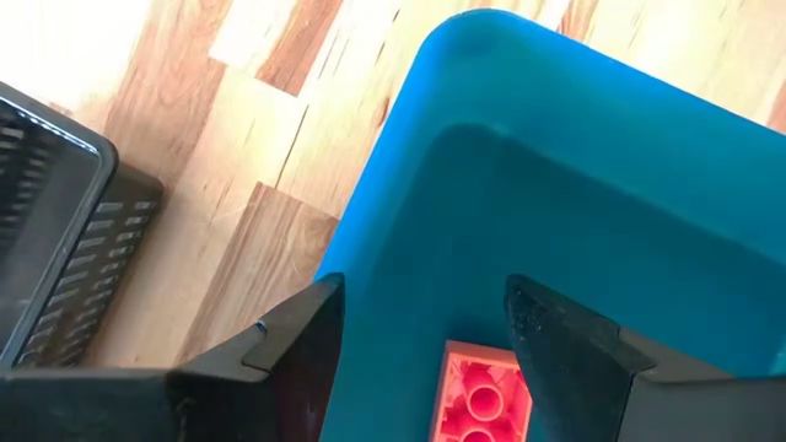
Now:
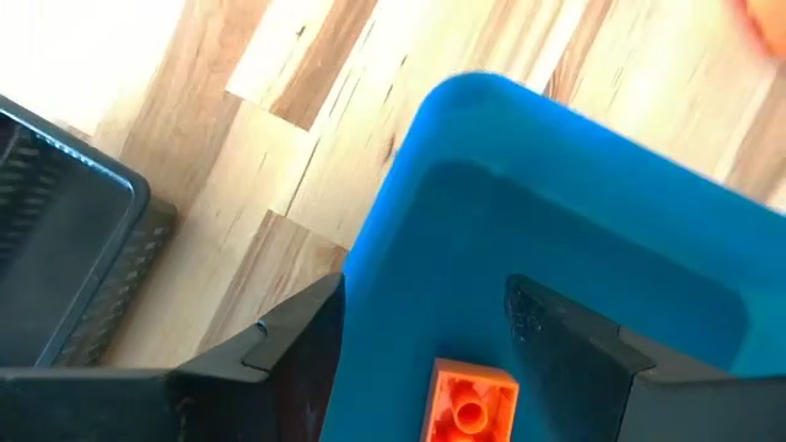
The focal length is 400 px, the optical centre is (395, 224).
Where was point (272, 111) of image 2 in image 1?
[257, 76]
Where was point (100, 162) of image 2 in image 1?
[64, 127]
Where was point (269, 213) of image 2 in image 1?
[259, 185]
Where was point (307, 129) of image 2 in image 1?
[295, 94]
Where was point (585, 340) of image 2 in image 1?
on the gripper
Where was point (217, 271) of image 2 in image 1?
[208, 248]
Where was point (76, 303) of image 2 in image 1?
[47, 278]
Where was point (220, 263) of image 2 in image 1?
[210, 239]
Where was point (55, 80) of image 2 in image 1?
[35, 53]
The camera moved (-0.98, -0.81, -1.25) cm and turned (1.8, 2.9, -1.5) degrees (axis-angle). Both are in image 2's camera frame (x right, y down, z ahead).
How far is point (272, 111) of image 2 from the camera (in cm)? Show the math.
Same point in image 1: (257, 76)
Lens distortion: small
With the camera's turn undone = (257, 76) rotated by (-1.8, -2.9, 1.5) degrees = (239, 84)
Parallax in x = 239 - 272 = -33 px
Pixels from centre = 239 - 395 = -156 px
Depth = (focal length * move right - pixels from centre * move ahead) / parallax = (400 * (-0.98) - (-156) * (-1.25)) / (-33) = (-392 - 195) / (-33) = -587 / (-33) = 17.8 cm
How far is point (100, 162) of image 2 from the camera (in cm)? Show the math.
Same point in image 1: (64, 127)
Lens distortion: small
With the camera's turn undone = (64, 127) rotated by (-1.8, -2.9, 1.5) degrees = (34, 127)
Parallax in x = 34 - 100 = -66 px
Pixels from centre = 34 - 395 = -361 px
Depth = (focal length * move right - pixels from centre * move ahead) / parallax = (400 * (-0.98) - (-361) * (-1.25)) / (-66) = (-392 - 451.25) / (-66) = -843.25 / (-66) = 12.8 cm
